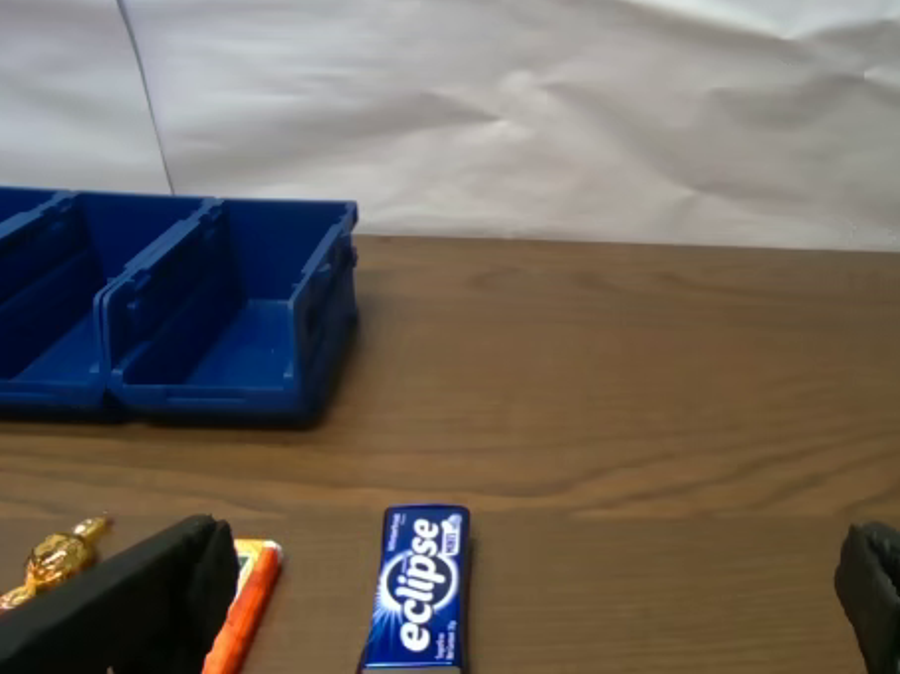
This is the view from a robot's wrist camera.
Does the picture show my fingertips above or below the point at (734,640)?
Above
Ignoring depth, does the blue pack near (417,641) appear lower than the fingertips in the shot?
Yes
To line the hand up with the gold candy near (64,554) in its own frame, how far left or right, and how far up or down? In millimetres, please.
Left by 206 mm, then down by 142 mm
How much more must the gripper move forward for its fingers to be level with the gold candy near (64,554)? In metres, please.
0.12 m
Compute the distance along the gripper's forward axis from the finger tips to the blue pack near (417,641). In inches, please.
3 in
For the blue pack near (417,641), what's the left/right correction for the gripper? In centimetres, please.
Left by 5 cm
